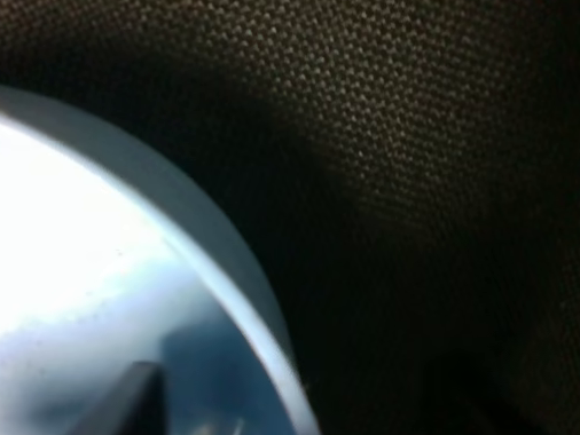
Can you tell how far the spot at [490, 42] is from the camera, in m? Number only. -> 0.128
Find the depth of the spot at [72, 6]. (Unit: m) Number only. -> 0.122
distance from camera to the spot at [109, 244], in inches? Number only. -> 5.0
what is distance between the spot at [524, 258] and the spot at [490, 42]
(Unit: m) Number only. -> 0.042
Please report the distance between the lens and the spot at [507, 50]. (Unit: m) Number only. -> 0.128
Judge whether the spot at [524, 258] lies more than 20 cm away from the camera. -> No.
